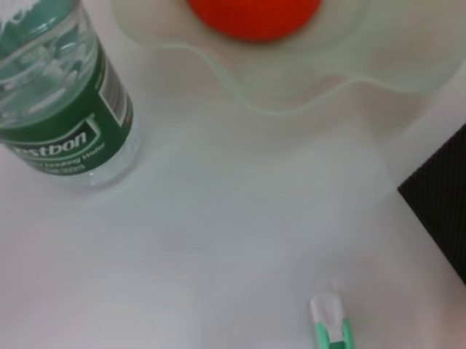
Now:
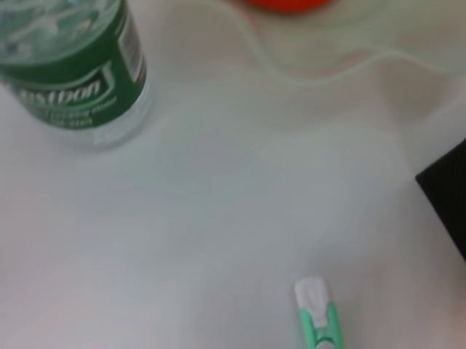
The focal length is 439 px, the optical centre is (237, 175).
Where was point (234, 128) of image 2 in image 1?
[221, 156]
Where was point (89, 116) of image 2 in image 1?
[80, 163]
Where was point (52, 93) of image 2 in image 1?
[43, 148]
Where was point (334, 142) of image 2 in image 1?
[317, 160]
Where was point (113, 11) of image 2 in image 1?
[89, 71]
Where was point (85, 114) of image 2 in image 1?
[77, 161]
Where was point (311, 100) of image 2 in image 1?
[292, 123]
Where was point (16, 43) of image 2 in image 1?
[3, 111]
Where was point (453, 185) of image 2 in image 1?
[430, 195]
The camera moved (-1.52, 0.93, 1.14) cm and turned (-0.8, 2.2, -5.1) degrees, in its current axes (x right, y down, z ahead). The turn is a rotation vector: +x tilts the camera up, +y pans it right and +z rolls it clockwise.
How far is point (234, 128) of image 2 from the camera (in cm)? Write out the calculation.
In image 1: (221, 156)
Lens distortion: small
Without the rotation = (221, 156) rotated by (0.8, -2.2, 5.1) degrees = (206, 148)
Parallax in x = 206 - 234 = -28 px
Pixels from centre = 206 - 237 = -31 px
Depth = (focal length * move right - pixels from centre * move ahead) / parallax = (439 * (-1.52) - (-31) * 1.14) / (-28) = (-667.28 - (-35.34)) / (-28) = -631.94 / (-28) = 22.6 cm
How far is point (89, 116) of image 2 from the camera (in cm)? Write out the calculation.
In image 1: (80, 163)
Lens distortion: small
Without the rotation = (80, 163) rotated by (0.8, -2.2, 5.1) degrees = (63, 142)
Parallax in x = 63 - 89 = -26 px
Pixels from centre = 63 - 237 = -174 px
Depth = (focal length * move right - pixels from centre * move ahead) / parallax = (439 * (-1.52) - (-174) * 1.14) / (-26) = (-667.28 - (-198.36)) / (-26) = -468.92 / (-26) = 18.0 cm
